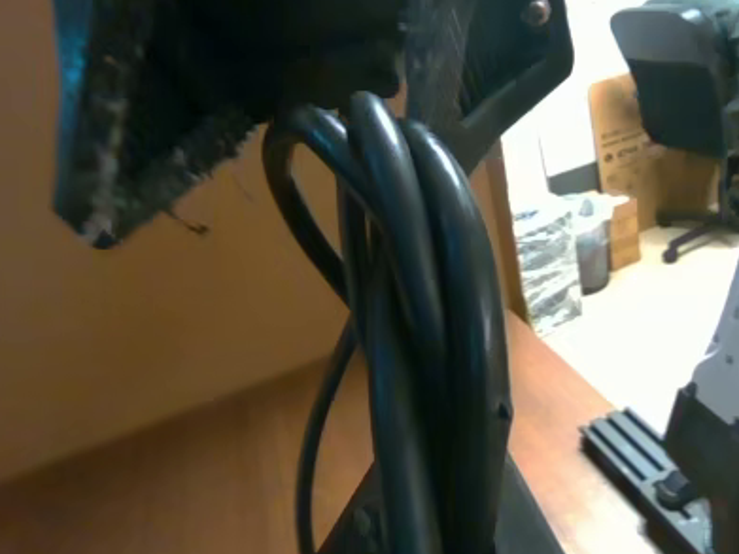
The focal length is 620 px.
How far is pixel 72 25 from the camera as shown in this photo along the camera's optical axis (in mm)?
148

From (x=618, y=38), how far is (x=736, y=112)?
532 mm

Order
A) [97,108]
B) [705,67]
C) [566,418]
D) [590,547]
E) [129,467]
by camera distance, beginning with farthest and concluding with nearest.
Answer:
1. [705,67]
2. [129,467]
3. [566,418]
4. [590,547]
5. [97,108]

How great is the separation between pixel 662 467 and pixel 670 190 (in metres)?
2.489

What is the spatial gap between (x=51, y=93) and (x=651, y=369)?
1.768 metres

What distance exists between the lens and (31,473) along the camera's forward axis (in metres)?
0.863

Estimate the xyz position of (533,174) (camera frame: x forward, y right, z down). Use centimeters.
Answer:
(252.1, 69.8, -43.2)

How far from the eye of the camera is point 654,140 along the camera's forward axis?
2374mm

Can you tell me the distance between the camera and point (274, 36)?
178 millimetres

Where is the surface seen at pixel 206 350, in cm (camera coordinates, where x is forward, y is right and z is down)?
(87.0, -21.5, 9.9)

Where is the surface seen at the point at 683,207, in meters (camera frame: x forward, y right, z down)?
(2.709, 1.478, -0.329)

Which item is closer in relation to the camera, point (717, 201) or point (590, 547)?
point (590, 547)

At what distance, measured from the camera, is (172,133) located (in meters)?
0.167

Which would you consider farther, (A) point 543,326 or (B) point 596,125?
(B) point 596,125

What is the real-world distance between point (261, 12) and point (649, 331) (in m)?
2.143

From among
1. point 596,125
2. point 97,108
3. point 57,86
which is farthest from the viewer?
point 596,125

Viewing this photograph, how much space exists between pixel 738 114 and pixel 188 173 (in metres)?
2.361

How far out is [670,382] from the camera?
1790 millimetres

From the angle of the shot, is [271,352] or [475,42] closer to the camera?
[475,42]

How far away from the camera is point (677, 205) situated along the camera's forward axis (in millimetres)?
2701

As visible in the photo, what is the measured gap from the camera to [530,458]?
61.4 cm

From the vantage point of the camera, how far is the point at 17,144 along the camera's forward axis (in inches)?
29.13
